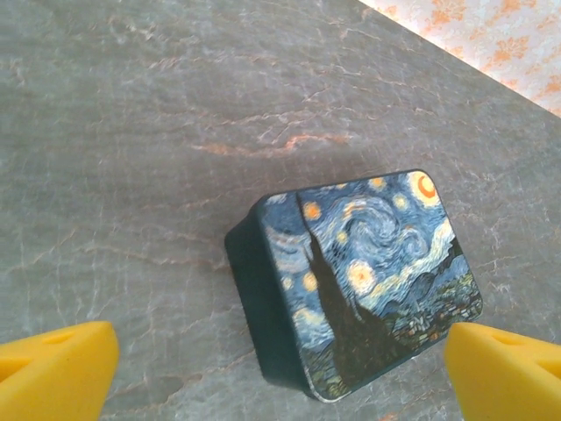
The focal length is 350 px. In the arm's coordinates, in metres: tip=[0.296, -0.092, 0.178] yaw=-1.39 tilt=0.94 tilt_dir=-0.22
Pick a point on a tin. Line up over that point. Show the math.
Tin: pixel (368, 281)
Spot straight below the gripper: (166, 347)
Gap right in the image ≈ 0.114 m
Gap up in the image ≈ 0.041 m
Image right, in the arm's axes = (cos(yaw), sin(yaw)) = (cos(-1.39), sin(-1.39)) = (0.180, -0.984)
Image up, in the arm's axes = (-sin(yaw), cos(yaw)) = (0.984, 0.180)
Move = gap right · image right + gap up · image up = 0.114 · (0.180, -0.984) + 0.041 · (0.984, 0.180) = (0.061, -0.105) m
New position = tip + move = (0.296, -0.092) + (0.061, -0.105) = (0.357, -0.197) m
Distance to move = √(0.061² + (-0.105)²) = 0.121 m
Lined up already (within 0.02 m)? 0.121 ≥ 0.02, so no
